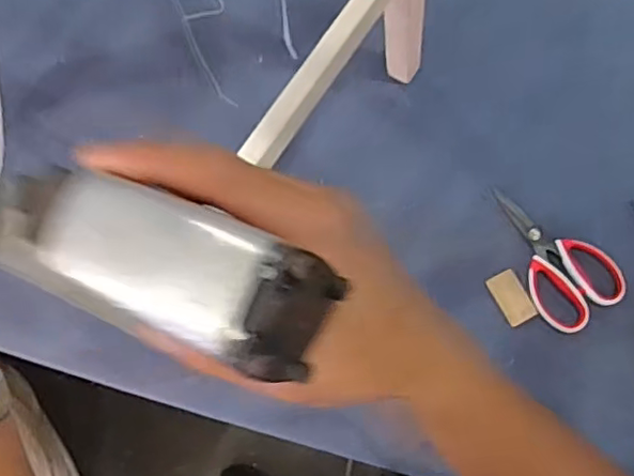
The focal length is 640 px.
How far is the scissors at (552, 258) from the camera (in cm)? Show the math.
Opposite edges: (498, 206), (625, 277)
Real size across the view ≈ 16.6 cm
Size in the image = √((625 - 498)² + (277 - 206)²) = 145 px
Distance = focal length × real size / size in the image = 640 × 16.6 / 145 = 73.3 cm
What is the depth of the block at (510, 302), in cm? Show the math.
Opposite edges: (497, 274), (524, 324)
Real size across the view ≈ 6.5 cm
Size in the image = √((524 - 497)² + (324 - 274)²) = 57 px
Distance = focal length × real size / size in the image = 640 × 6.5 / 57 = 73.0 cm
